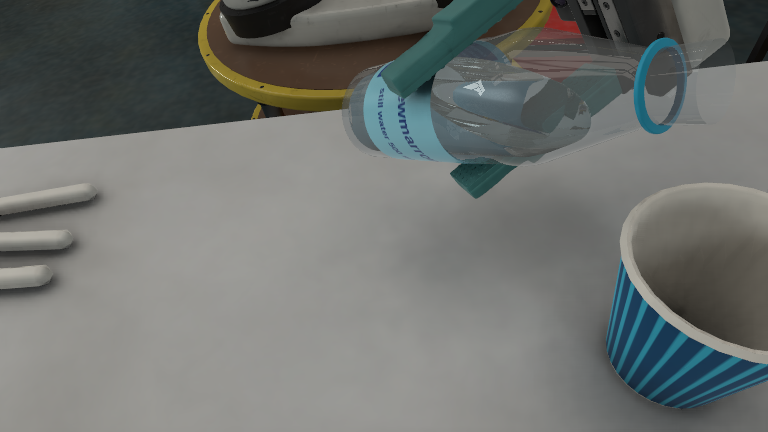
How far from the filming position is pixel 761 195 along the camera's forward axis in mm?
193

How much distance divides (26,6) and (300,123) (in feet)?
14.116

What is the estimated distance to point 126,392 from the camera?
27.2 cm

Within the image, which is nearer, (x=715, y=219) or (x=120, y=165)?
(x=715, y=219)

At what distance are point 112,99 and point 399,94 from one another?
8.767 ft

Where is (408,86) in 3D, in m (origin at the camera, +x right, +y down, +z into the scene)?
(0.011, -0.060, 0.209)

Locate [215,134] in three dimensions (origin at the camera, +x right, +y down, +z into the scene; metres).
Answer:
(-0.159, -0.077, 0.427)

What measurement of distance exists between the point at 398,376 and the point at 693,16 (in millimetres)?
238

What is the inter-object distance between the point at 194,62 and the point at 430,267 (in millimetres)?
2637

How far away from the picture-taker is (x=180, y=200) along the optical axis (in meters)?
0.375

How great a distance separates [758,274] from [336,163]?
0.280 meters

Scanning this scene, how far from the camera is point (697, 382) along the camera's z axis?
0.187 m

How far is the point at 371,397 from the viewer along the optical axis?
0.821ft

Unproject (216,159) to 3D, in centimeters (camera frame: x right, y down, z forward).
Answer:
(-14.9, -5.0, 40.3)

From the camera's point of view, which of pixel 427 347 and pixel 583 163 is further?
pixel 583 163

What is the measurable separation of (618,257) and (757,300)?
79 millimetres

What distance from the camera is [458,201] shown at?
333 millimetres

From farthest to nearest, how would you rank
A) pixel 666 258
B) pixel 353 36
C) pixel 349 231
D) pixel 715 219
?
pixel 353 36
pixel 349 231
pixel 666 258
pixel 715 219

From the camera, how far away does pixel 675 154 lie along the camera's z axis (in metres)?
0.333

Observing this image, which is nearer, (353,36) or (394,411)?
(394,411)

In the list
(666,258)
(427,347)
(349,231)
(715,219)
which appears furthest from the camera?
(349,231)

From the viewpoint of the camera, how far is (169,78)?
2454 mm

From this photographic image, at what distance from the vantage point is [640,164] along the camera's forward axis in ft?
1.088
